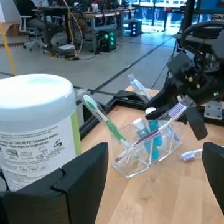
Query: In this wrist-cam shot, is the wipes canister at [29, 133] on the left or the right side of the fingers?
Result: left
Query: Robot self-check: advance 2 inches in gripper direction; still short of the wipes canister at [29, 133]? Answer yes or no.
Result: Yes
